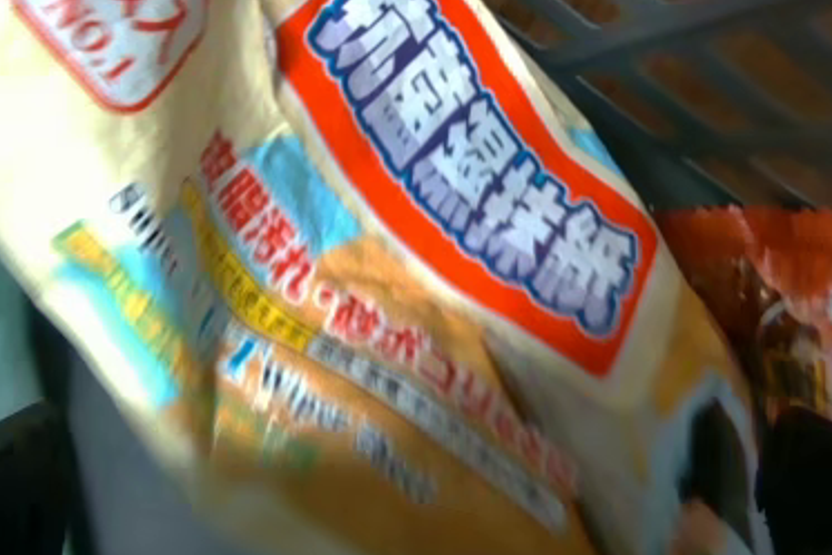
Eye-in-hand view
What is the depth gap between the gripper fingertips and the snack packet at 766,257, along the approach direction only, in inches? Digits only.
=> 3.1
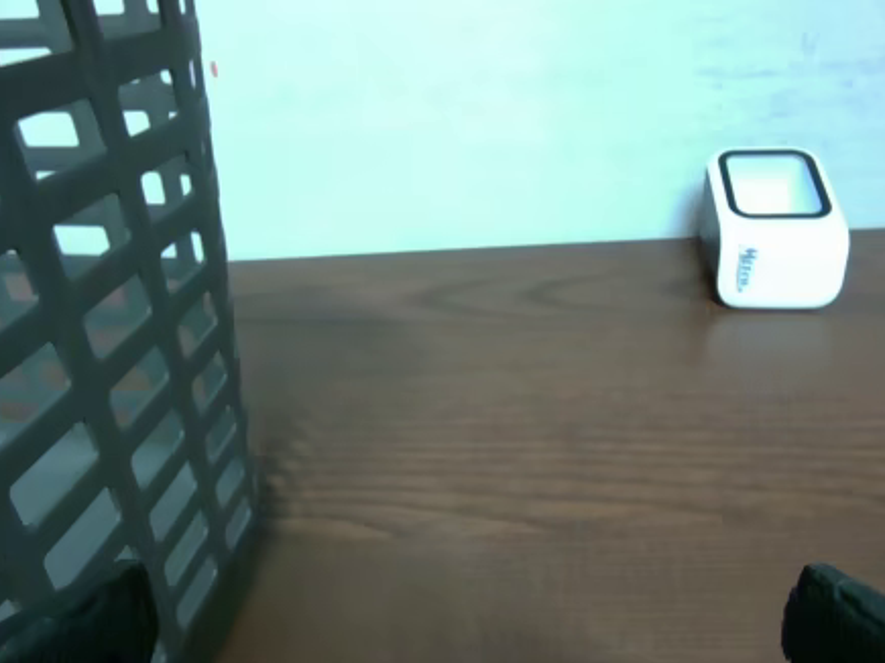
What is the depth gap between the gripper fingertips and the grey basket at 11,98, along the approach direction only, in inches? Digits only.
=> 2.7
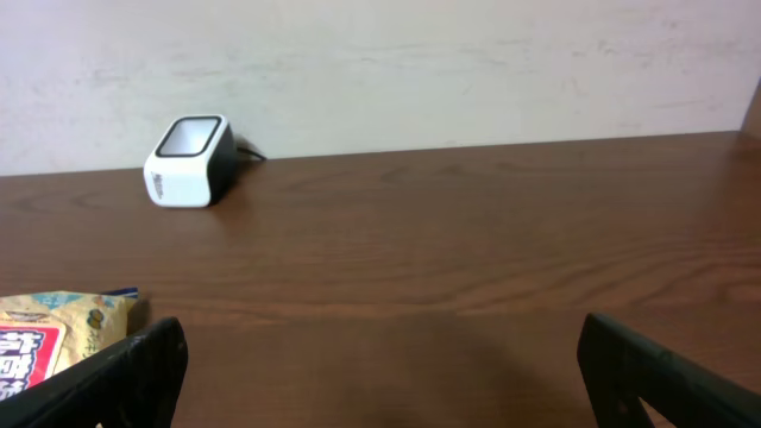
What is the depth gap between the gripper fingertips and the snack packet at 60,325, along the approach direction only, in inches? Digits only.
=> 5.1
